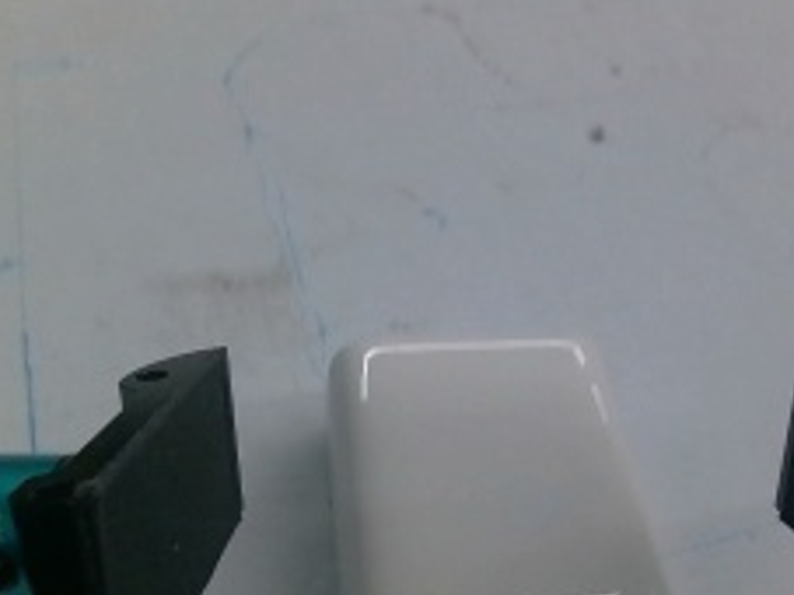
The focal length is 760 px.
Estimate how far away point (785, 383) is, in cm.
16.7
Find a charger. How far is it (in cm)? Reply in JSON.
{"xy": [498, 561], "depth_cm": 10.5}
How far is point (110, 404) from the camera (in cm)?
14.1
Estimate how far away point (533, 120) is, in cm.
20.6
